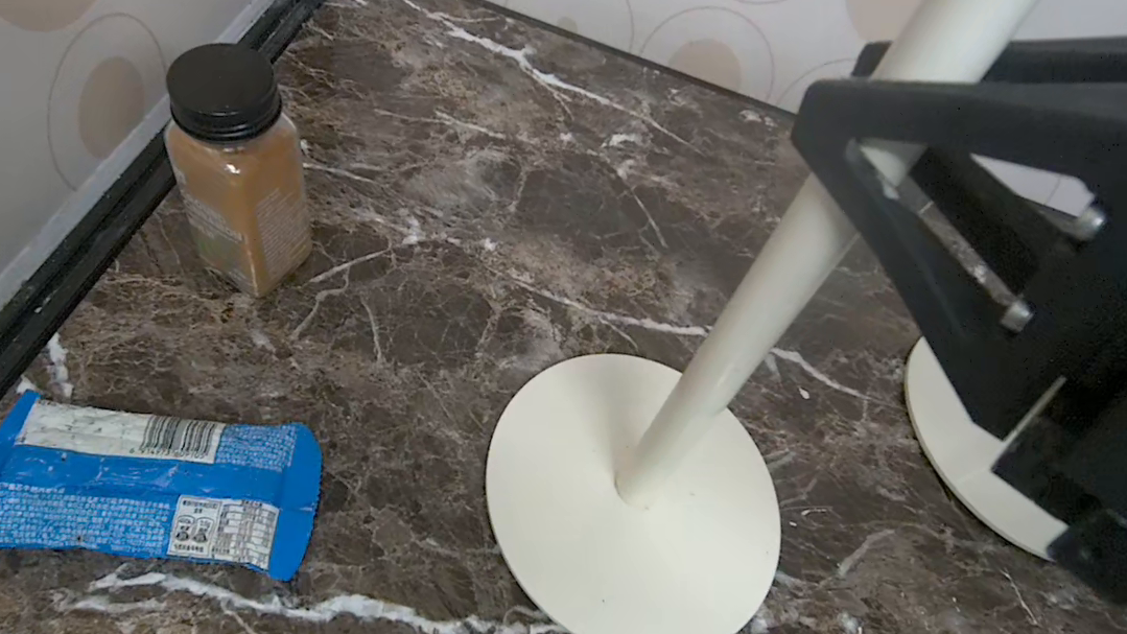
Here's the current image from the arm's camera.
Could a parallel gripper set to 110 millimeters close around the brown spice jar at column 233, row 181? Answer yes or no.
yes
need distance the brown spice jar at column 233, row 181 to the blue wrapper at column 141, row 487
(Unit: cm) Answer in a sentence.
The blue wrapper at column 141, row 487 lies at a distance from the brown spice jar at column 233, row 181 of about 12.2 centimeters.
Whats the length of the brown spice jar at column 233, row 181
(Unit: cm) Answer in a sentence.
The actual length of the brown spice jar at column 233, row 181 is close to 10.7 centimeters.
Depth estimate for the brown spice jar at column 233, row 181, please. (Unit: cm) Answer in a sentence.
The brown spice jar at column 233, row 181 lies at roughly 29.2 centimeters from the camera.
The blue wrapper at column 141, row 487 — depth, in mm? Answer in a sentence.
Seen from the camera, the blue wrapper at column 141, row 487 lies at a depth of 283 millimeters.
